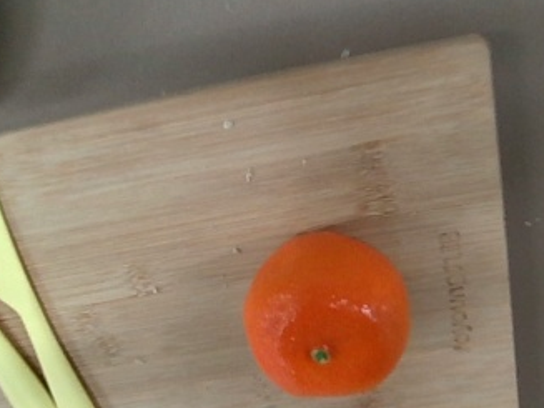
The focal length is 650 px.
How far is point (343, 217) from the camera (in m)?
0.301
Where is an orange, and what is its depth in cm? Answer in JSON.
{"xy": [328, 315], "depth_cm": 26.3}
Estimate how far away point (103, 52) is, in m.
0.281
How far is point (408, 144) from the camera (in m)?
0.284
